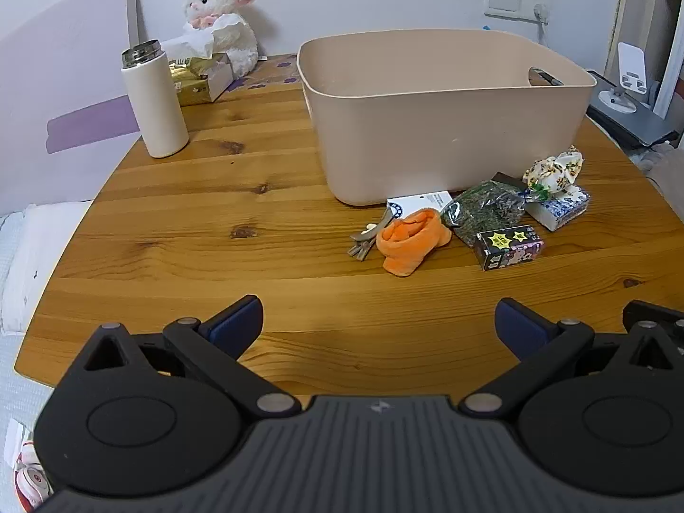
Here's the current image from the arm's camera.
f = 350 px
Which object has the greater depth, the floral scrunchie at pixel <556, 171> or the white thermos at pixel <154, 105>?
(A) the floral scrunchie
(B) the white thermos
B
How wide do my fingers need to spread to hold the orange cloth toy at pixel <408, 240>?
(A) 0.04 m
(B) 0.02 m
A
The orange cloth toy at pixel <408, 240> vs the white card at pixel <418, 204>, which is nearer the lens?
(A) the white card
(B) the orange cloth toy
B
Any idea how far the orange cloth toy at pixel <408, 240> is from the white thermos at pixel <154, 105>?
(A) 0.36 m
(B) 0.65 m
A
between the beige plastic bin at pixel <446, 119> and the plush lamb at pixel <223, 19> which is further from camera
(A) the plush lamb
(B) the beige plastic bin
A
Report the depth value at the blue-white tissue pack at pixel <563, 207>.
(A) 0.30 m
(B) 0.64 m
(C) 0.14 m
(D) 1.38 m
A
